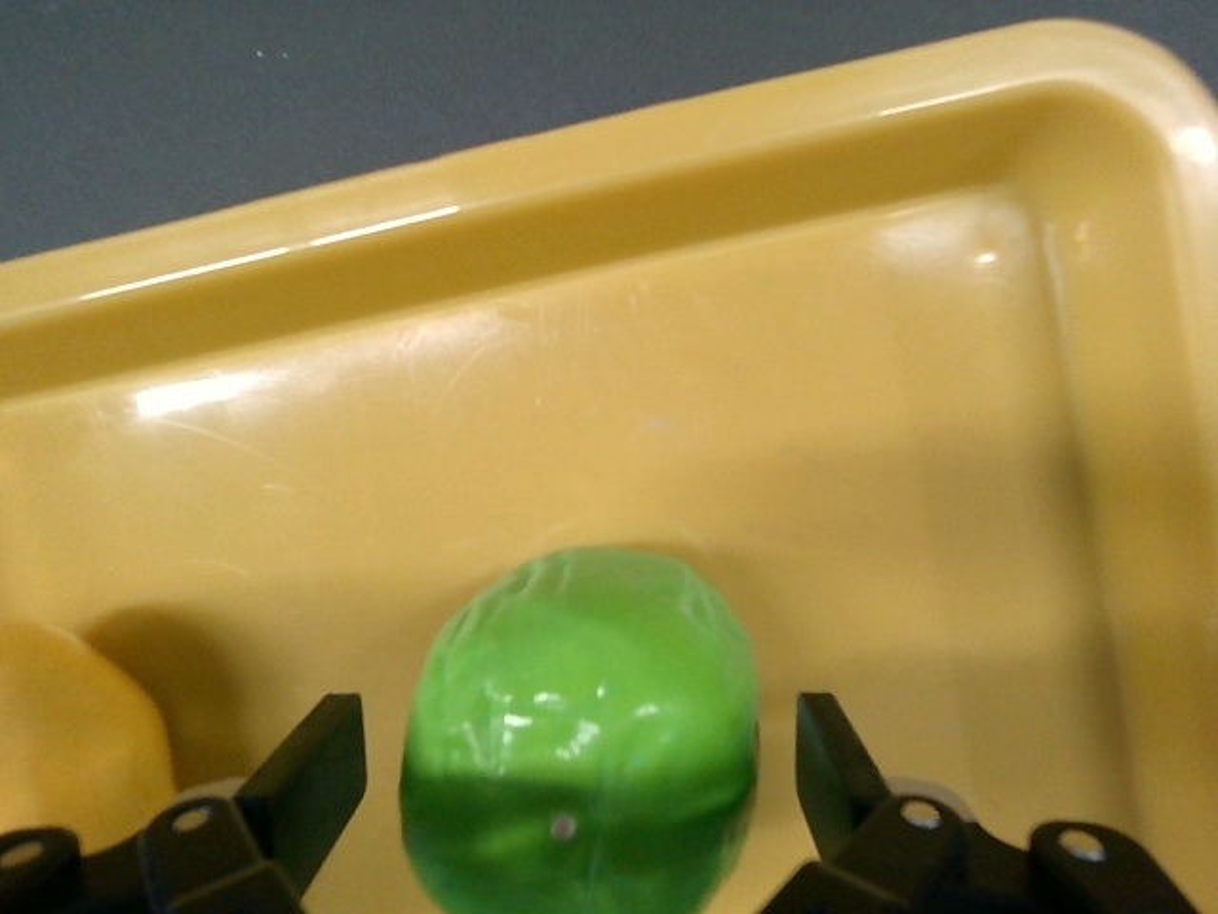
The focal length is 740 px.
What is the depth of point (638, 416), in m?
0.180
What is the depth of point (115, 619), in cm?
19.0
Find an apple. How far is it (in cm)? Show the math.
Pixel: (583, 724)
Edge pixels: (408, 731), (758, 731)
Size in the image = 758 − 408 = 350 px
True size ≈ 6.3 cm
Depth = focal length × true size ÷ size in the image = 740 × 6.3 ÷ 350 = 13.3 cm
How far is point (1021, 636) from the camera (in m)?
0.178
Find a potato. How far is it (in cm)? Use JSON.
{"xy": [65, 743], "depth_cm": 14.4}
